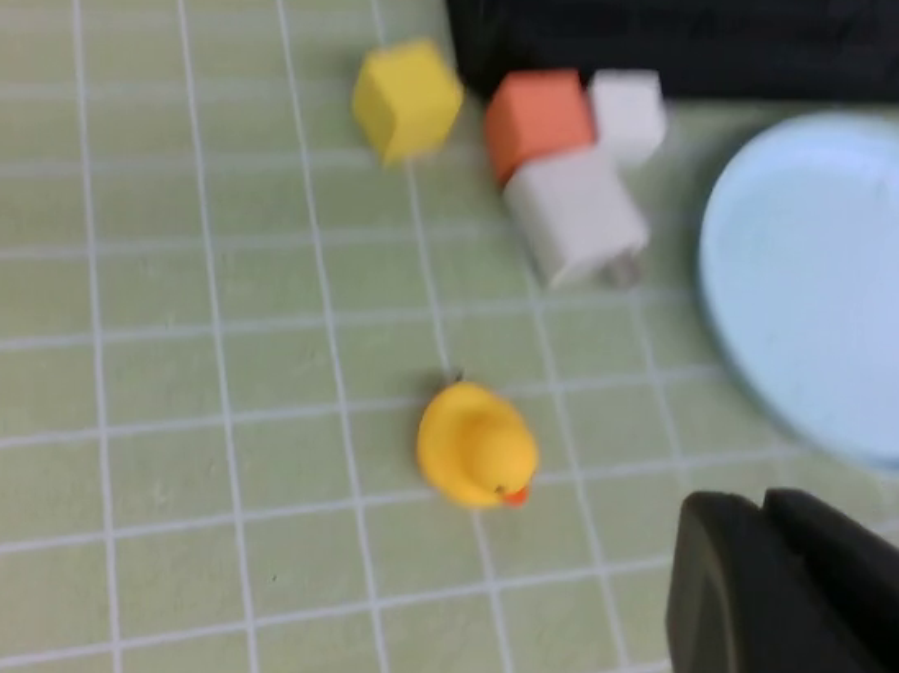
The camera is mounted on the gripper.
To centre the plate seen at (798, 241) in view, should the wrist camera pan right or left?
1: left 2: right
2: right
Suppose a fan blew on the plate seen at (798, 241) from the side that faces away from the centre of the picture. Which way would it get pushed, left or right?
1: left 2: right
1: left
